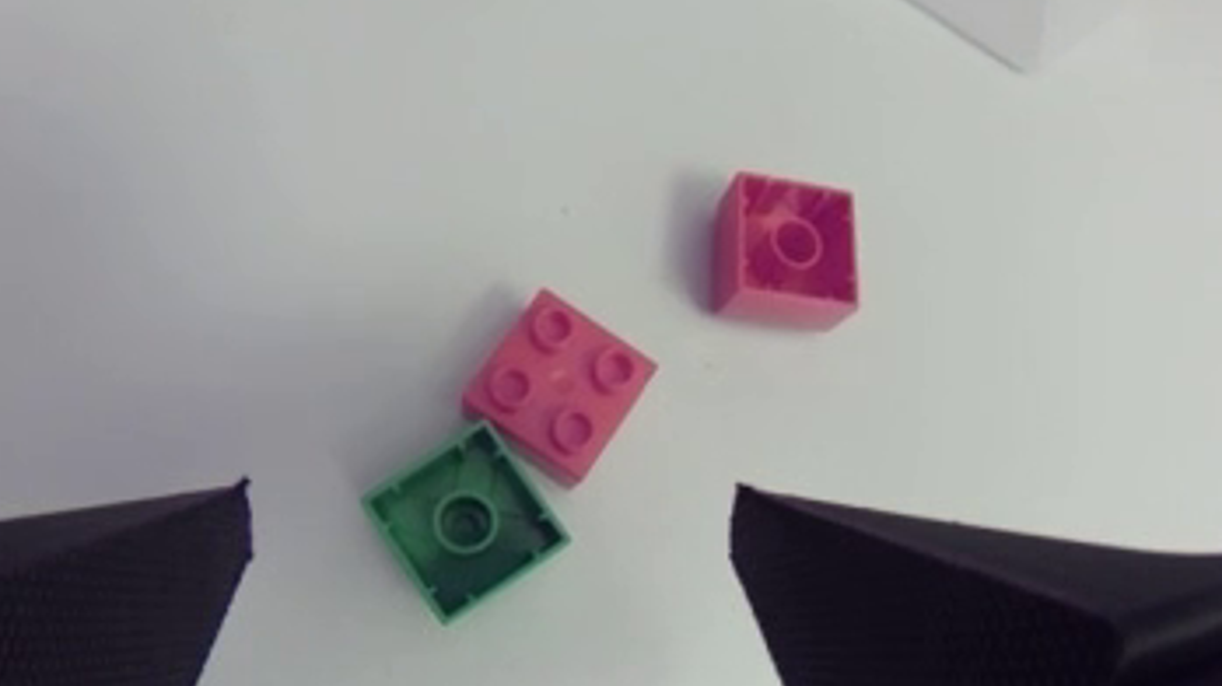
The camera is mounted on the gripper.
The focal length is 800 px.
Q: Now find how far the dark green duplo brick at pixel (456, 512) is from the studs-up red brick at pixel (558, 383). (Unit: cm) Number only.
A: 3.6
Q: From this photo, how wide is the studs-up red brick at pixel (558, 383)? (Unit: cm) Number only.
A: 3.1
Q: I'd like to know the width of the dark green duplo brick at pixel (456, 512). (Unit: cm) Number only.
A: 3.2
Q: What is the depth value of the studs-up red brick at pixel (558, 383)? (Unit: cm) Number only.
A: 17.3
